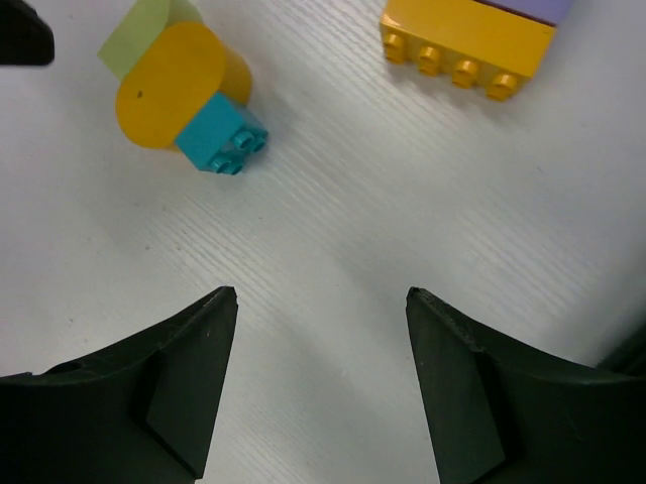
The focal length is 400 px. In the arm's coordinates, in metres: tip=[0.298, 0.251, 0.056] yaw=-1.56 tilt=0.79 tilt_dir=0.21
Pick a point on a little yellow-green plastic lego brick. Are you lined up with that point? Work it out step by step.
Little yellow-green plastic lego brick: pixel (148, 17)
Where the gripper would land if lowered vertically: (342, 272)
Error right in the picture ≈ -0.083 m
Error up in the picture ≈ 0.119 m
Picture right, in the arm's axes = (cos(yaw), sin(yaw)) = (cos(-1.56), sin(-1.56)) = (0.011, -1.000)
Picture up, in the arm's axes = (-sin(yaw), cos(yaw)) = (1.000, 0.011)
Move = error right × picture right + error up × picture up = -0.083 × (0.011, -1.000) + 0.119 × (1.000, 0.011) = (0.118, 0.084) m
Goal = tip + move = (0.298, 0.251) + (0.118, 0.084) = (0.416, 0.335) m
Length of the move = √(0.118² + 0.084²) = 0.145 m
Lined up (within 0.02 m)? 0.145 ≥ 0.02, so no
